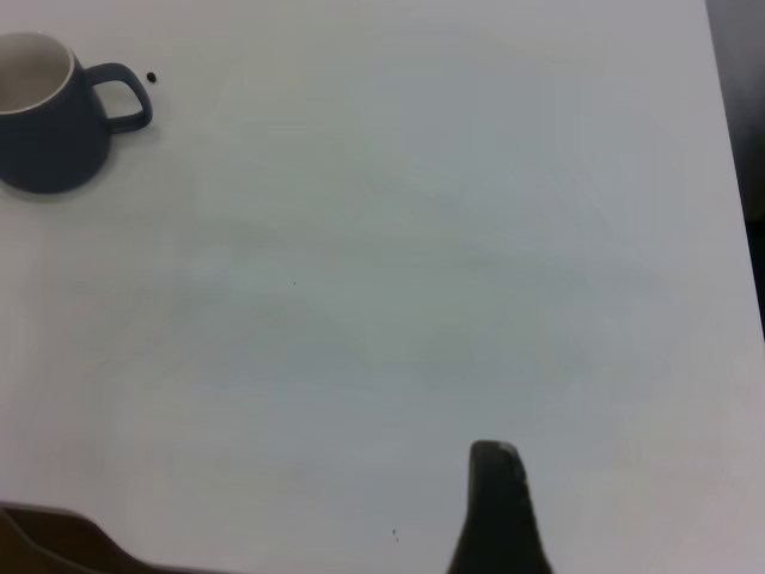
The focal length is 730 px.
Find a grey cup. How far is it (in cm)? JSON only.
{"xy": [42, 114], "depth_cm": 48.5}
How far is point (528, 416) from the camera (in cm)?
48.7
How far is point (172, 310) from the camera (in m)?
0.512
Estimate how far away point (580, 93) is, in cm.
62.6
